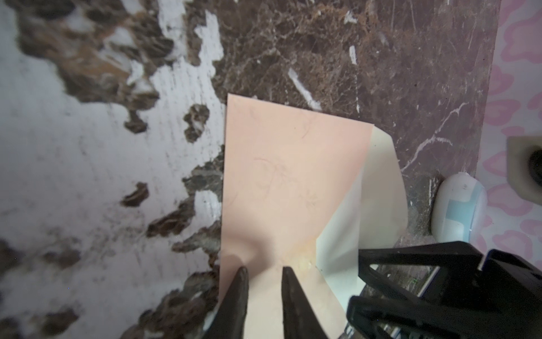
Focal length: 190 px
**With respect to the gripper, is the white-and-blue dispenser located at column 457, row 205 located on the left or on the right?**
Hmm, right.

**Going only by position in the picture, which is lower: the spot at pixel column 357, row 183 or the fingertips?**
In the picture, the fingertips appear lower than the spot at pixel column 357, row 183.

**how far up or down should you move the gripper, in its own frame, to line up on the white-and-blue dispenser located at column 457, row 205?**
It's 61 millimetres down in the gripper's frame.

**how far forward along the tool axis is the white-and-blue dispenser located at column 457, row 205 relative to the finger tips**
134 millimetres in the pointing direction.

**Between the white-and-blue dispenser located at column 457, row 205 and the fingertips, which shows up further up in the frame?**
In the frame, the white-and-blue dispenser located at column 457, row 205 appears further up.

